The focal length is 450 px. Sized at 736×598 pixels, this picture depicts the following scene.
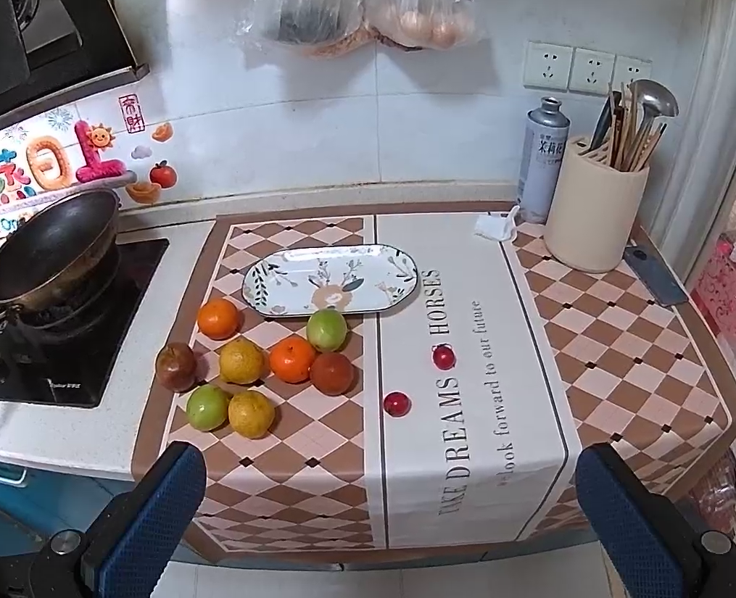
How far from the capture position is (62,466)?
1.685ft

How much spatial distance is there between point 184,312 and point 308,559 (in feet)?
1.61

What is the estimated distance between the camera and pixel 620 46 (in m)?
0.64

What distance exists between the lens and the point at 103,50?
0.56 meters

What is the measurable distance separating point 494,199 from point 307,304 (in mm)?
465

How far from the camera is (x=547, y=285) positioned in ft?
2.33

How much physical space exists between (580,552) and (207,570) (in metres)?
1.10

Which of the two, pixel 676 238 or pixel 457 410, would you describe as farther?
pixel 676 238

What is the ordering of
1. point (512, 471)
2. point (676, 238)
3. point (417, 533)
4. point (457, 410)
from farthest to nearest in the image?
point (676, 238) > point (417, 533) > point (457, 410) > point (512, 471)

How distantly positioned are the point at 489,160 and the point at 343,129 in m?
0.29

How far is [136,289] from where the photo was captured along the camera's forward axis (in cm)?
76.2

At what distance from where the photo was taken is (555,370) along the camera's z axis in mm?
589

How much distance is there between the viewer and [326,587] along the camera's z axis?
3.416ft

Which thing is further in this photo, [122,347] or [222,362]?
[122,347]

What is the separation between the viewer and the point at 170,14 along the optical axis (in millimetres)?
611

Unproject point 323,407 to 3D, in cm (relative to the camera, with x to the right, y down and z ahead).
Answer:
(-5.9, 14.1, 57.1)

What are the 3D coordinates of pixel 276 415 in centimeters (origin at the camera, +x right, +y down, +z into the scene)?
(-12.0, 15.2, 56.5)

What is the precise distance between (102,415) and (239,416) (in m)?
0.25

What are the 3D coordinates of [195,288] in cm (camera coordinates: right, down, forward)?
(-30.7, -2.0, 75.6)

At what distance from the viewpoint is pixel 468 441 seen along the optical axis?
520 millimetres

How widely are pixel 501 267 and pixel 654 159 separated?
1.362 ft

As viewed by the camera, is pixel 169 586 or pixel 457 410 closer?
pixel 457 410

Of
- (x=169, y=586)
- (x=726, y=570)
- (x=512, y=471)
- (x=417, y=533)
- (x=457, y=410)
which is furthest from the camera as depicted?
(x=169, y=586)
